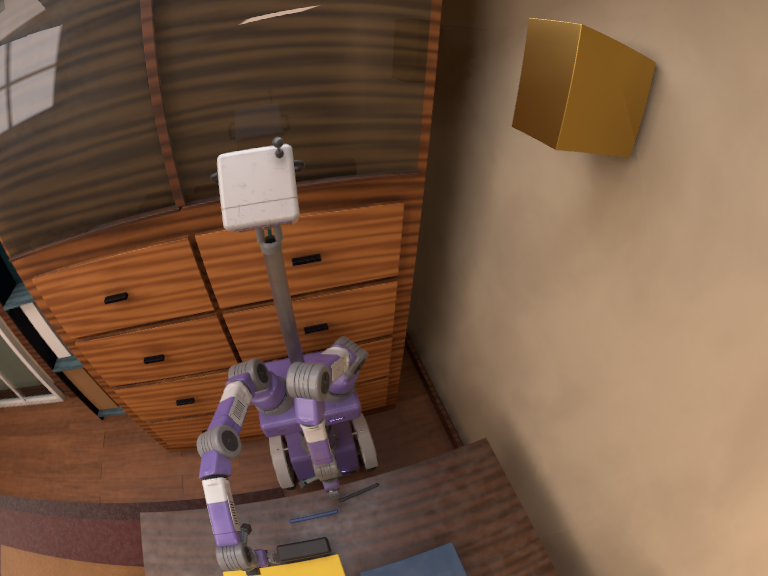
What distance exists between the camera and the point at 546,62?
506 mm

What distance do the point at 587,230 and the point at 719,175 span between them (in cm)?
44.4

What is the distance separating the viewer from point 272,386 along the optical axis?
108.9 centimetres

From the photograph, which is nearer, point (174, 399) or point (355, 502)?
point (355, 502)

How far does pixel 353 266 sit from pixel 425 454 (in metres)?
1.355

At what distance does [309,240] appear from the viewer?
1.095 meters

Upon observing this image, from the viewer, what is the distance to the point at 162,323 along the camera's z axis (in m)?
1.110

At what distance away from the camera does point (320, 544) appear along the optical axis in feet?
2.879

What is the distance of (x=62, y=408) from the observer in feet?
5.801

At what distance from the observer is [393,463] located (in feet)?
6.118

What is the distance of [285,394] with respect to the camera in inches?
44.84

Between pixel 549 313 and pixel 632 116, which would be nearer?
pixel 632 116

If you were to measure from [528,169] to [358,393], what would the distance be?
4.667 feet

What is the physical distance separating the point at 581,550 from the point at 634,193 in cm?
135.4

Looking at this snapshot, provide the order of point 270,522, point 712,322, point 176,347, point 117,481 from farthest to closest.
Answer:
point 117,481 → point 176,347 → point 270,522 → point 712,322

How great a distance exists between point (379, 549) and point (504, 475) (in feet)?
1.810

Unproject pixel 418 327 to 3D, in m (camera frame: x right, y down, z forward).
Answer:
(0.247, 0.282, 2.399)

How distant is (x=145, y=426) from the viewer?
4.904 ft

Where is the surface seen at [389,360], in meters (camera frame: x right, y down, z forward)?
(0.028, 0.371, 1.705)

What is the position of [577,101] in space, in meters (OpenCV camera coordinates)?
(0.367, -0.353, 0.501)

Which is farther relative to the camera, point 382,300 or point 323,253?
point 382,300

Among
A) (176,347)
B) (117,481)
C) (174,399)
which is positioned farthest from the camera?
(117,481)

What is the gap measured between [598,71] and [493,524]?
1.373m
